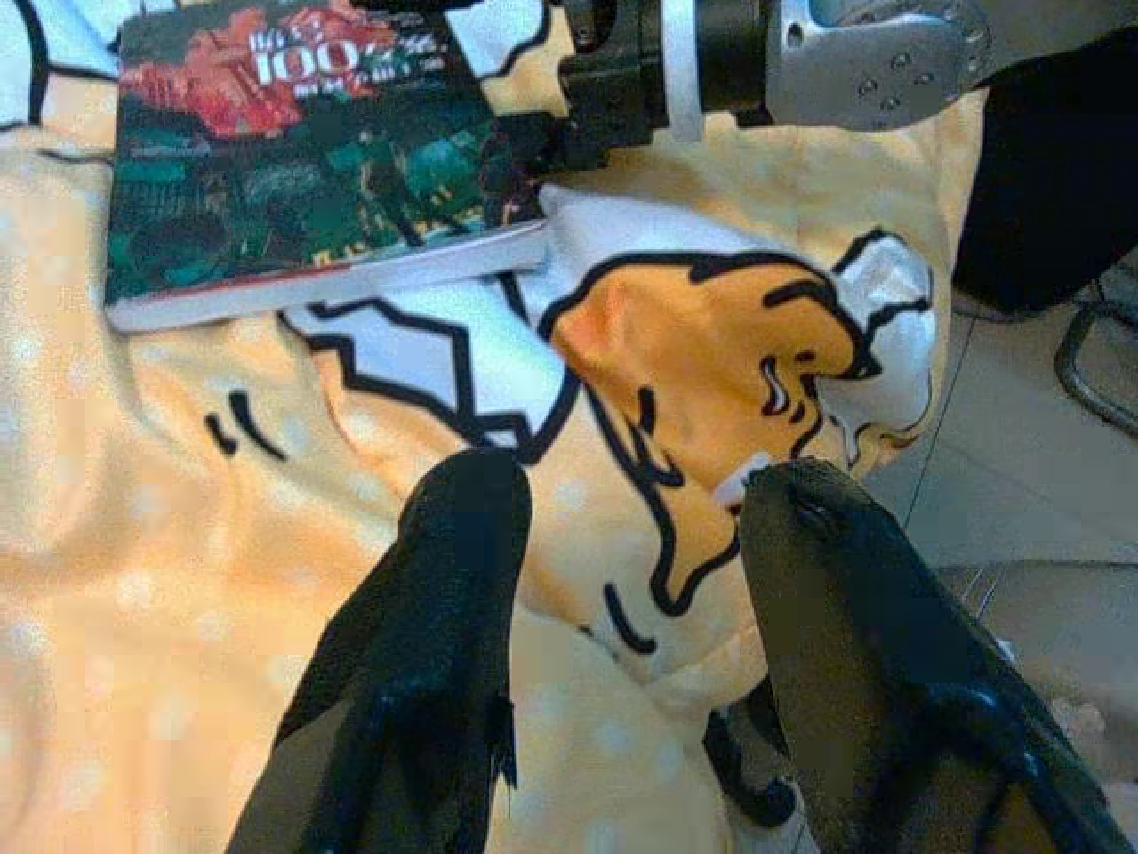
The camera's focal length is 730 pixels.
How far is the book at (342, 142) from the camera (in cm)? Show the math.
True span ≈ 13.6 cm
Edge pixels: (114, 177), (495, 119)
Span in the image = √((495 - 114)² + (177 - 119)²) = 385 px
Distance = focal length × true span / span in the image = 730 × 13.6 / 385 = 25.8 cm
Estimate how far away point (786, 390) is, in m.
0.29
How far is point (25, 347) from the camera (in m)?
0.21
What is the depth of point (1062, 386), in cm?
114.7
